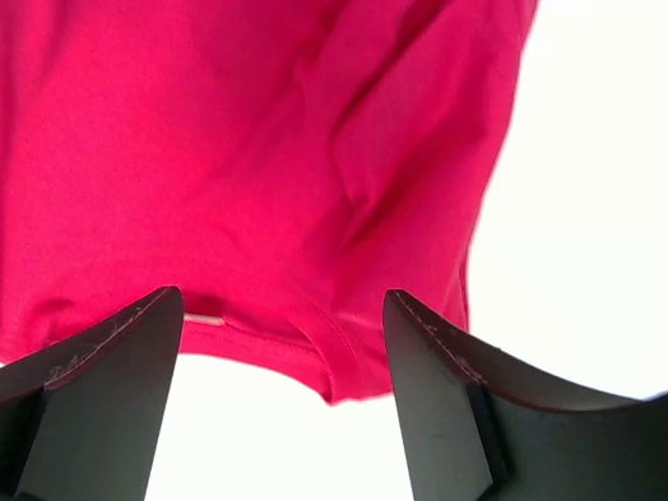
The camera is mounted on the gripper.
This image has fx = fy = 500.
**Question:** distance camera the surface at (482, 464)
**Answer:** Depth: 7.4 cm.

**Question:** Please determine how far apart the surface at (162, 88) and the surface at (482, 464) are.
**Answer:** It comes to 20.9 cm.

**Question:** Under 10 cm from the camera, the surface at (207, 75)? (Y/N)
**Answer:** N

